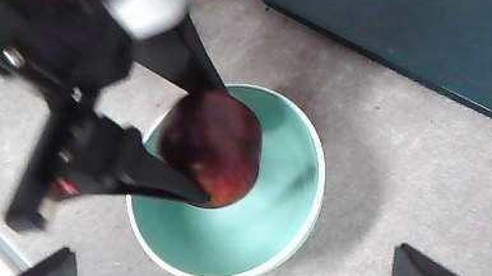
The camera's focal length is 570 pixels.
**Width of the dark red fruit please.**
Close to 1.9 inches.

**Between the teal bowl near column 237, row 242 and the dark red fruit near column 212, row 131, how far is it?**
Roughly 4.5 inches in a straight line.

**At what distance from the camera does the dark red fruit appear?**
10.7 inches or so.

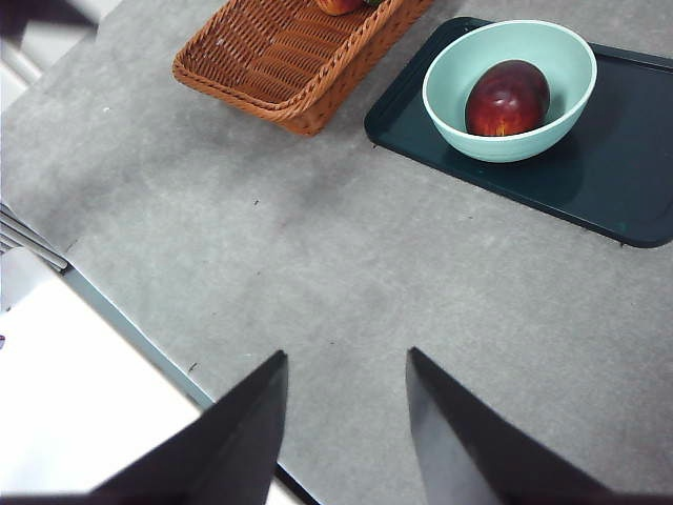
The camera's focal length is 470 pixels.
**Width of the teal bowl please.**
Close to 4.6 inches.

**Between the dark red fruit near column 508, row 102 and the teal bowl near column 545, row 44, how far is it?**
Roughly 2.8 inches in a straight line.

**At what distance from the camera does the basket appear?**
20.7 inches or so.

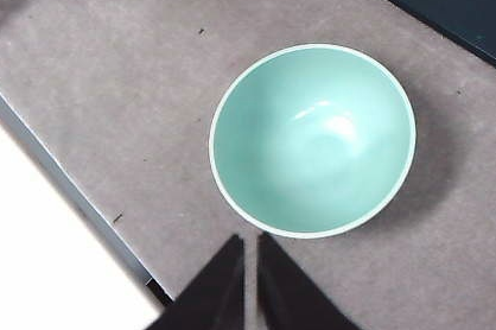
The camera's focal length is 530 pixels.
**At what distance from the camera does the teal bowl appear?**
14.4 inches or so.

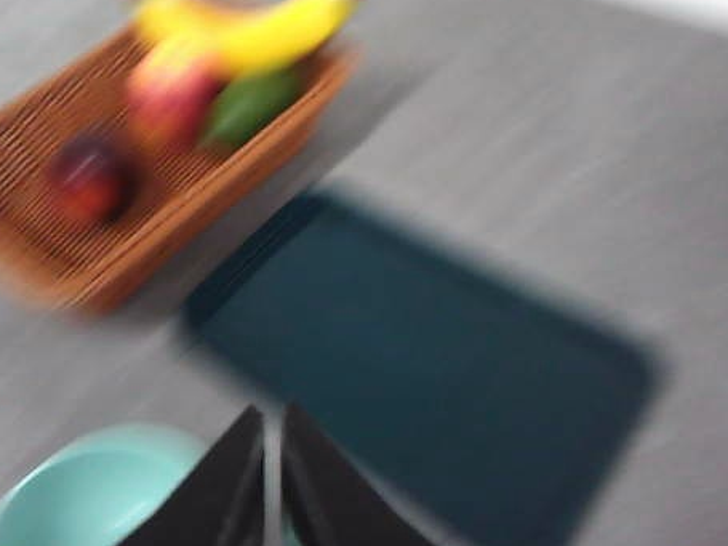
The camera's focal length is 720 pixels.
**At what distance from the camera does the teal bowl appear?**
14.8 inches or so.

